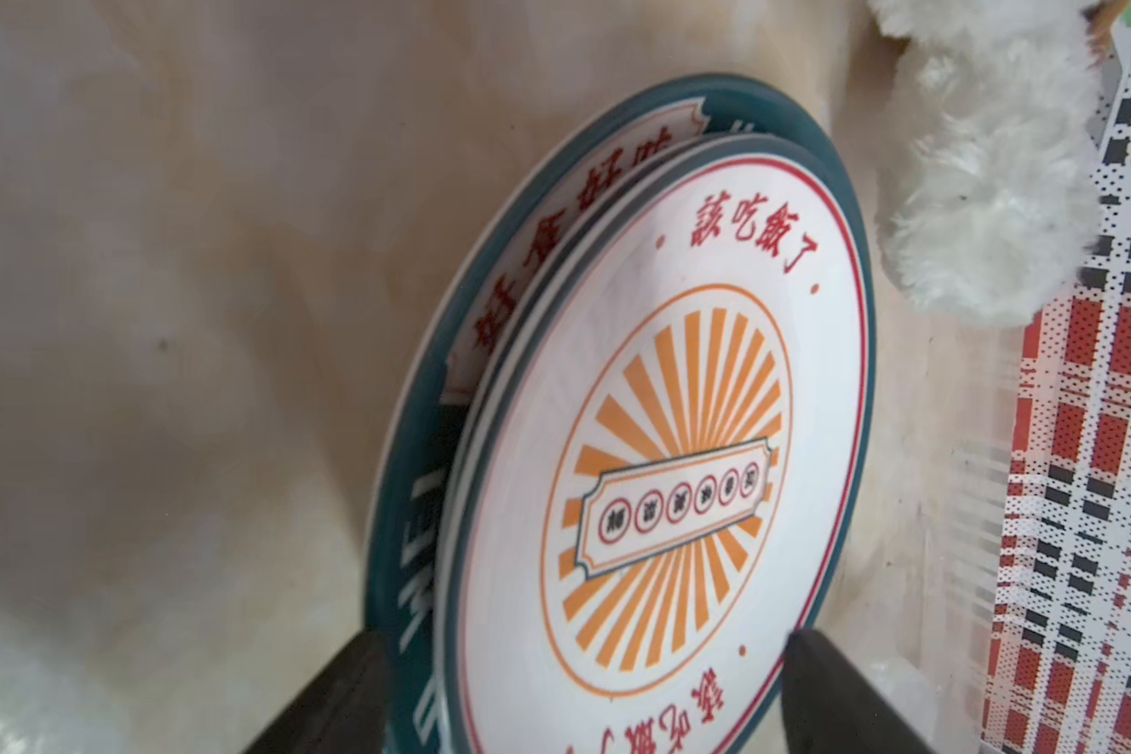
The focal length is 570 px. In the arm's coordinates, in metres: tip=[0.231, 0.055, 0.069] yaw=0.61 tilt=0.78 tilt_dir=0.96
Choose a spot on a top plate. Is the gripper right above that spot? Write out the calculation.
Top plate: at (662, 471)
Going straight down, the gripper lands at: (486, 582)
Offset right in the image ≈ 0.062 m
Offset up in the image ≈ 0.000 m
Image right, in the arm's axes = (cos(yaw), sin(yaw)) = (cos(0.61), sin(0.61)) = (0.820, 0.573)
Image up, in the arm's axes = (-sin(yaw), cos(yaw)) = (-0.573, 0.820)
Move = offset right × image right + offset up × image up = 0.062 × (0.820, 0.573) + 0.000 × (-0.573, 0.820) = (0.051, 0.036) m
Target = tip + move = (0.231, 0.055) + (0.051, 0.036) = (0.282, 0.091) m
Distance to move = √(0.051² + 0.036²) = 0.062 m
Lined up (within 0.02 m)? 0.062 ≥ 0.02, so no
